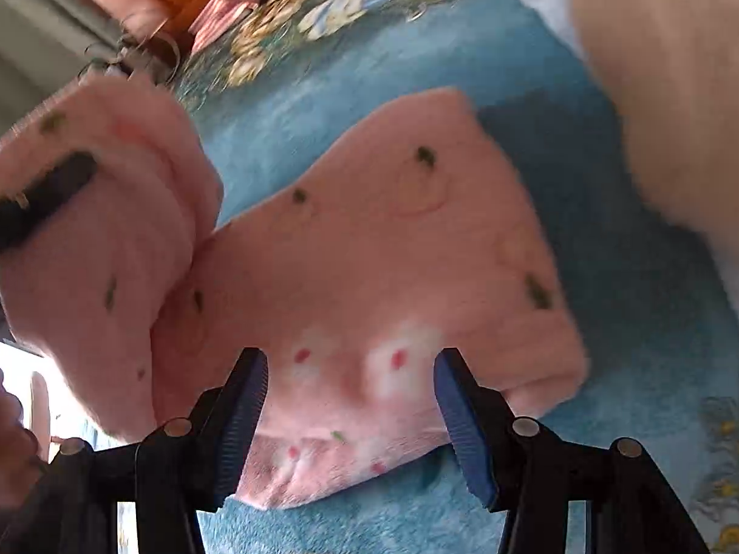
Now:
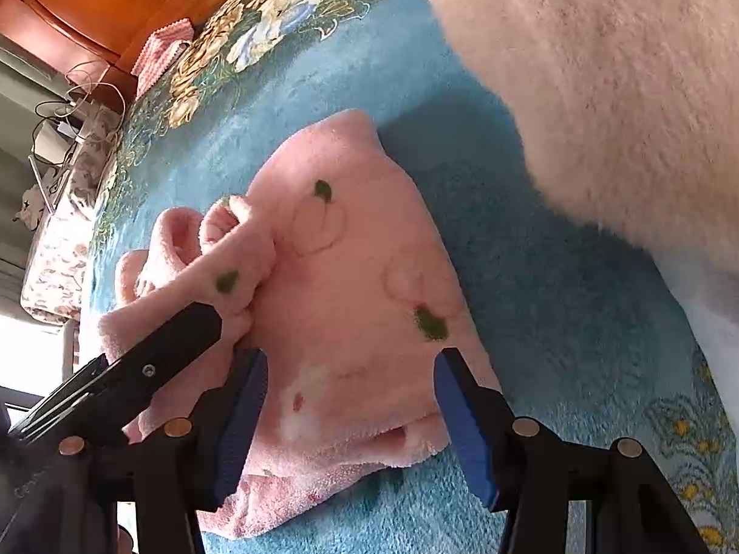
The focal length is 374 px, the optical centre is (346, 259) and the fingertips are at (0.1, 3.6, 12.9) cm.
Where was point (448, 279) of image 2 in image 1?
[549, 253]
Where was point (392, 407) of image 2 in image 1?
[507, 369]
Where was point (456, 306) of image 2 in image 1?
[555, 284]
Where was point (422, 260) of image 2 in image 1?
[527, 232]
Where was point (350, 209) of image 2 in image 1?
[455, 173]
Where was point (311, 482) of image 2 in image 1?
[382, 449]
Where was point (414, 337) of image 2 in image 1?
[526, 304]
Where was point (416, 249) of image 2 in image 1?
[521, 220]
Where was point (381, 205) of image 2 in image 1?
[487, 175]
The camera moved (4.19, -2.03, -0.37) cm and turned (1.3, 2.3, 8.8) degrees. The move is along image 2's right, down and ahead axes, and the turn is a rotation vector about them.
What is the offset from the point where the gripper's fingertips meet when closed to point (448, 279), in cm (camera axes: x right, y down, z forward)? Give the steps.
In image 1: (549, 253)
Lens distortion: too large to triangulate
Depth by eye: about 16.6 cm
Right of the camera = (x - centre x) * depth / focal length = (448 - 346) * 16.6 / 374 = 4.5 cm
Down from the camera = (y - centre y) * depth / focal length = (279 - 259) * 16.6 / 374 = 0.9 cm
Offset = (right, down, depth) - fingertips = (4.5, 0.9, 16.6) - (0.1, 3.6, 12.9) = (4.4, -2.7, 3.7) cm
Is that point where the fingertips would close? no
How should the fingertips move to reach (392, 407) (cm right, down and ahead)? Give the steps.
In image 1: (507, 369)
Lens distortion: too large to triangulate
Depth by eye: about 13.6 cm
Right of the camera: about 1.8 cm
Down from the camera: about 5.7 cm
Offset = (right, down, depth) - fingertips = (1.8, 5.7, 13.6) - (0.1, 3.6, 12.9) = (1.7, 2.1, 0.7) cm
Is that point where the fingertips would close? no
